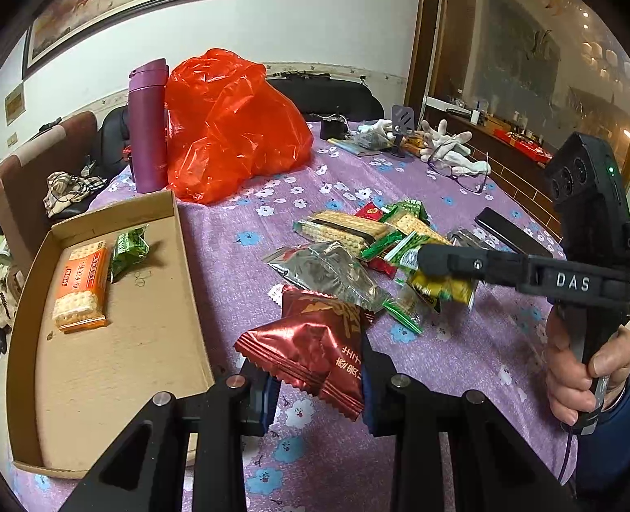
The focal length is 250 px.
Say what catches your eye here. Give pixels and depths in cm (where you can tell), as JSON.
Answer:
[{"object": "purple flask", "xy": [148, 127], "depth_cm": 28.7}, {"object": "dark red snack packet", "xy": [311, 347], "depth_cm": 8.4}, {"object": "black phone", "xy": [507, 233], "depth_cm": 32.2}, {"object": "cardboard tray", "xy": [184, 280]}, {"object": "silver bag", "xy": [327, 274], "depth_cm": 19.3}, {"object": "orange cracker pack", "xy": [80, 284]}]

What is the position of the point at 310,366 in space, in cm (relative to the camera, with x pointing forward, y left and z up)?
(8.1, 0.2, -3.8)

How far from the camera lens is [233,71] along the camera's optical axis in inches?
10.39

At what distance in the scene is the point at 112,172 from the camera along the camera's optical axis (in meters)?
1.075

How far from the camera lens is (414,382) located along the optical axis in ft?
0.238

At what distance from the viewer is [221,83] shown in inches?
10.73

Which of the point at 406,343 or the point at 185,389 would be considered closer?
the point at 185,389

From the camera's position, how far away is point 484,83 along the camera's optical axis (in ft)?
3.613

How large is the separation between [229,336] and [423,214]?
272mm

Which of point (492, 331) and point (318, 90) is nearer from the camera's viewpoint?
point (492, 331)

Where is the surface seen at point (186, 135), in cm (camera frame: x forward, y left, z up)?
(35.9, 22.2, 21.1)

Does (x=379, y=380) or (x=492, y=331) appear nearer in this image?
(x=379, y=380)

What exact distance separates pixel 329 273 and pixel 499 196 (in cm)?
48.1

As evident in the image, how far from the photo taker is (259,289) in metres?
0.220

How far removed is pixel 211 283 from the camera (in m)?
0.220

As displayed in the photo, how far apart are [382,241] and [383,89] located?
1902 millimetres

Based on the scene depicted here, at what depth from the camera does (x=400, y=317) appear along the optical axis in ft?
0.631

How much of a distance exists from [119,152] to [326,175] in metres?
1.467
